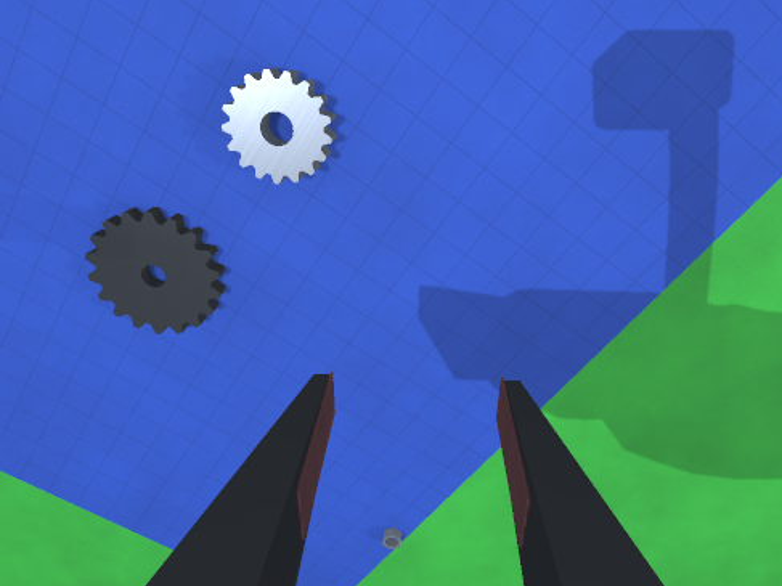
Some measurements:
from the fingertips, is the gear seen at [259, 132] under 0.051 meters away
Reply YES or NO.
Answer:
NO
Along the gripper's pointing direction, would the nut lie beyond a 0.1 meters advance? Reply YES or NO.
Answer:
NO
which direction should the robot hand go, and how much, to face the gear seen at [161, 249] straight on
No need to be exact.
Answer:
Correction is 0.10 meters to the left and 0.01 meters up.
From the tips of the fingers, how far is it to the spot at [350, 201]? No need to be exact.
Answer:
0.09 meters in a straight line.
what's the in-plane offset to the nut from the tool tip's line
No need to be exact.
Answer:
Shift 0.01 meters to the left and 0.15 meters down.
Would the hand remain short of the gear seen at [161, 249] following a 0.05 meters forward move along its axis? Reply YES or NO.
Answer:
YES
Is the spot at [771, 225] left or right of the robot hand?
Answer:
right
Give the straight-line distance between the spot at [724, 362] and the tool tip. No need to be exact.
Answer:
Looks like 0.16 meters.
